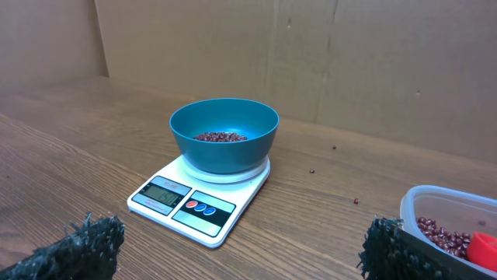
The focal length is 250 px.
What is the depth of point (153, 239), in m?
0.313
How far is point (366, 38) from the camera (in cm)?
51.9
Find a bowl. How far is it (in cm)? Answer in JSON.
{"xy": [244, 117], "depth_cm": 46.7}
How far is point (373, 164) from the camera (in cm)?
47.6
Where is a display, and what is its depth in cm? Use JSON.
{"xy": [156, 193], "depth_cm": 36.3}
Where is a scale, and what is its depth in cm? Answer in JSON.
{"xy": [196, 201], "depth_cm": 34.7}
